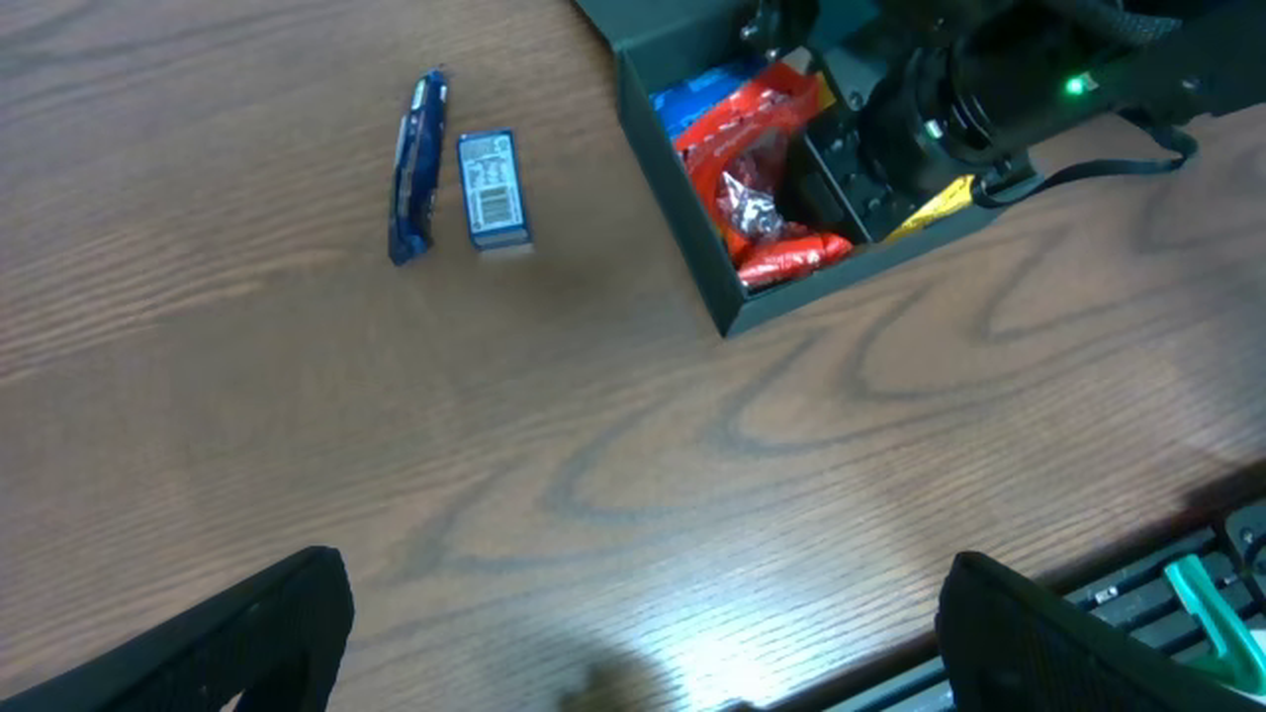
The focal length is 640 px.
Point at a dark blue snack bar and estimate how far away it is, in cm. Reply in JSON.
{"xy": [420, 141], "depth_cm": 43.9}
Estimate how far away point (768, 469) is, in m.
0.418
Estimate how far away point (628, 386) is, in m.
0.430
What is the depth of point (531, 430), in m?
0.424
